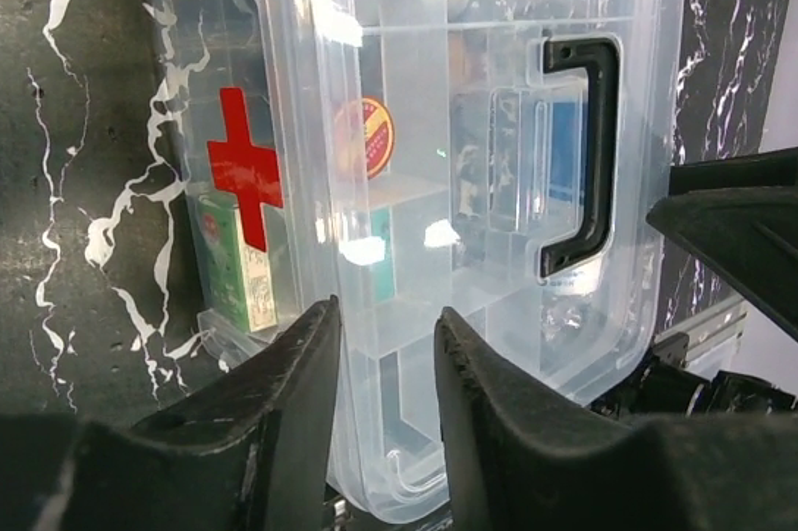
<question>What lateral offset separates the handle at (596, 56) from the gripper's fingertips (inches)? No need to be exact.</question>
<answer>right 3 in</answer>
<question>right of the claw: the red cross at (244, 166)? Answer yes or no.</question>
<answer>no</answer>
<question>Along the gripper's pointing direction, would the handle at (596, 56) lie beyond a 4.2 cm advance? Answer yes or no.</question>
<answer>yes</answer>
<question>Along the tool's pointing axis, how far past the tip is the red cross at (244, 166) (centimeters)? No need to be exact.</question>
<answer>approx. 6 cm</answer>
